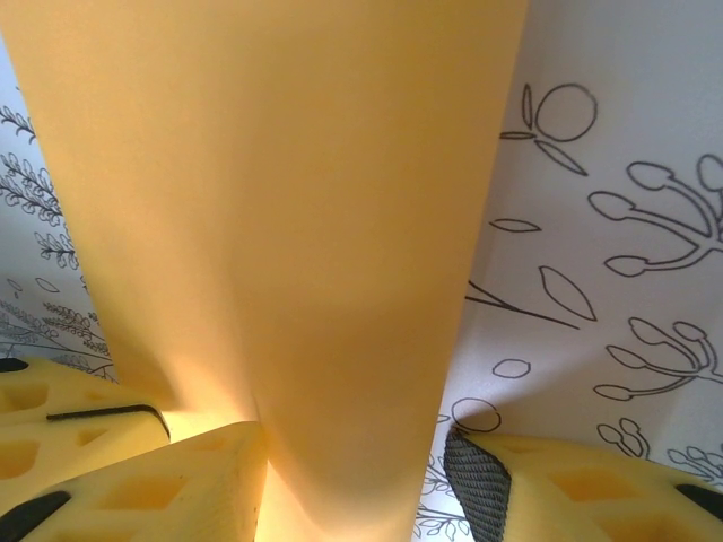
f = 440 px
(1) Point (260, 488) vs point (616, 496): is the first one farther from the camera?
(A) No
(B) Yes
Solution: B
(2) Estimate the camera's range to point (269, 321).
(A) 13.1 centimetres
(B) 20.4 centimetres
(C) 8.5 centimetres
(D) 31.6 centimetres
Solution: C
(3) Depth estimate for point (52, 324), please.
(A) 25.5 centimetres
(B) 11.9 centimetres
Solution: B
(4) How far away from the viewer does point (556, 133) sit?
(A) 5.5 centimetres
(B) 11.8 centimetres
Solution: A
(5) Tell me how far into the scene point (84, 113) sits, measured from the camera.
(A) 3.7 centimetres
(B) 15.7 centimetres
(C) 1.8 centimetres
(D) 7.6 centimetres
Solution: D
